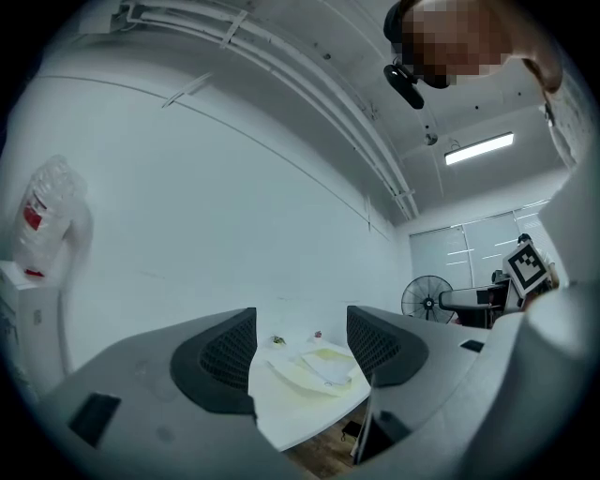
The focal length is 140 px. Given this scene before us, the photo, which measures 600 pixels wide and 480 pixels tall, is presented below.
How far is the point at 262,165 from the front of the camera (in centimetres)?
96.8

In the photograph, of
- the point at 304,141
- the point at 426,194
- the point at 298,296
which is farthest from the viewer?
the point at 426,194

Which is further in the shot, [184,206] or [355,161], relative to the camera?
[355,161]

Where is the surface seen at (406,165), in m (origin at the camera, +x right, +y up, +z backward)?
(2.156, 1.520, -2.321)

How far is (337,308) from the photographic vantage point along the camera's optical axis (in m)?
1.15

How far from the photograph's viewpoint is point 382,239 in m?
2.17

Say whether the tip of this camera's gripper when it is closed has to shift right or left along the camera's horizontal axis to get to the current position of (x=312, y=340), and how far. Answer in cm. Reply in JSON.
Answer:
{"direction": "right", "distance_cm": 7.4}

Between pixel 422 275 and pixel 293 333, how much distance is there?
2.67 metres

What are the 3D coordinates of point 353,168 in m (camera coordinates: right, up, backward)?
(0.850, 1.153, -2.077)

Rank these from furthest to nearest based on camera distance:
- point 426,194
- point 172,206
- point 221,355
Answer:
point 426,194, point 172,206, point 221,355

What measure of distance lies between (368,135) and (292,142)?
2.939ft

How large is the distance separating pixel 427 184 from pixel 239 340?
13.357ft

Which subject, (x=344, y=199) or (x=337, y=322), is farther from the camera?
(x=344, y=199)

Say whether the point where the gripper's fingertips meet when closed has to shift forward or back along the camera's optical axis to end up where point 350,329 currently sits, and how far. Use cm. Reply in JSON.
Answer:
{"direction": "back", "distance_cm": 2.3}

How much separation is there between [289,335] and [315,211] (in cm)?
98.5

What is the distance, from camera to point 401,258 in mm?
2497

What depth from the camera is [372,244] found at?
6.112 ft

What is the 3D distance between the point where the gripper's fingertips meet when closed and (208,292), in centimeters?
71.0

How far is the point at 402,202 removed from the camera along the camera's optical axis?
2.18 meters

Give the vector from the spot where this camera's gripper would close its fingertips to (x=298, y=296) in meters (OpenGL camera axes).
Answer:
(-0.027, -0.343, -0.823)

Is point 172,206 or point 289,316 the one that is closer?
point 172,206

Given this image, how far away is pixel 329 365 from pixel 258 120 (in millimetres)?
1832

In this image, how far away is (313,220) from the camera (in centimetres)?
118.8

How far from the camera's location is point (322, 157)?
1.54 m

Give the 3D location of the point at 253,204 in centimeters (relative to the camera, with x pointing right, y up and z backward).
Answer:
(-30.5, 22.1, -86.5)

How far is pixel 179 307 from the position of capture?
1.632ft

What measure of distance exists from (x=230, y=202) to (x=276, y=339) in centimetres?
84.5
